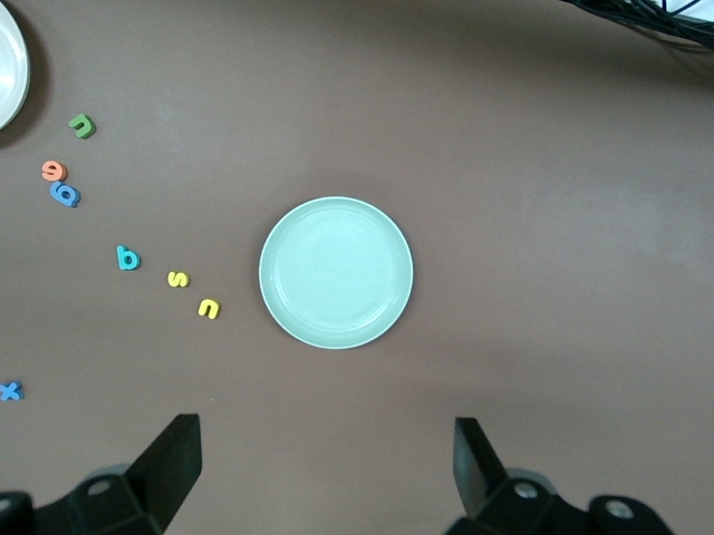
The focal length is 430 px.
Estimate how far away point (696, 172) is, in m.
0.58
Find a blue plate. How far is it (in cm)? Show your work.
Pixel: (336, 273)
Edges: (259, 273), (412, 273)
Size in pixels = 412 − 259 = 153 px
True size ≈ 19.8 cm
Distance = focal length × true size ÷ size in pixels = 430 × 19.8 ÷ 153 = 55.6 cm
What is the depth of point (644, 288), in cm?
59.7
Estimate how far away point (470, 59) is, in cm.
55.6
